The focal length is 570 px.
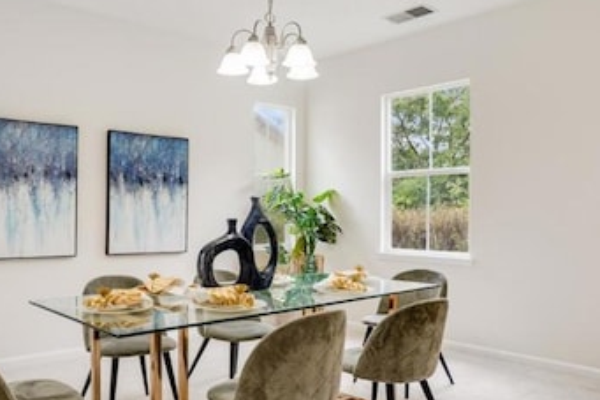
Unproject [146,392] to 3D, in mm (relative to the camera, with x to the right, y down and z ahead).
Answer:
(-993, 1239, 3563)

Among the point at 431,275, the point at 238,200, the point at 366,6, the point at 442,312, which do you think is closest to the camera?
the point at 442,312

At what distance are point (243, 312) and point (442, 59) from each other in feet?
12.0

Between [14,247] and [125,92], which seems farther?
[125,92]

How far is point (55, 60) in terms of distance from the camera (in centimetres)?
437

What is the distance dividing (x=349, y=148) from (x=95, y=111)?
8.50ft

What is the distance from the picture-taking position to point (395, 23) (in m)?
5.18

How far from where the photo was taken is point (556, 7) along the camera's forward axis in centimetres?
464

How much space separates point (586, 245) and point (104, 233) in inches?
146

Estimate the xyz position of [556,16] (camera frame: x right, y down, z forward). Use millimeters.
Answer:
(1906, -1375, 4641)

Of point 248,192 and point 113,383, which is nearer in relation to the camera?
point 113,383

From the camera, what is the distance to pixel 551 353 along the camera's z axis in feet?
15.1

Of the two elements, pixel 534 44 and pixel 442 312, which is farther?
pixel 534 44

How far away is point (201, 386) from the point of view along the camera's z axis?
12.5ft

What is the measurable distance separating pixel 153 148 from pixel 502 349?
132 inches

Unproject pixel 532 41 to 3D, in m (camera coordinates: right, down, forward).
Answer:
(1.78, -1.23, 4.77)

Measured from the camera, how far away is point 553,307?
461cm

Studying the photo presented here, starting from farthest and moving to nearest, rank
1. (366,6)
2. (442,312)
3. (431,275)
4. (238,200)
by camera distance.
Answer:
(238,200), (366,6), (431,275), (442,312)

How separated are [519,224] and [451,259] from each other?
2.14 ft

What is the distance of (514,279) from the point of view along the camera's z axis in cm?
483

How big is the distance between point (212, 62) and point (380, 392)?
3.35 m

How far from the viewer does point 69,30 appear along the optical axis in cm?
445

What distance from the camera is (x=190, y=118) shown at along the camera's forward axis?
17.3 ft
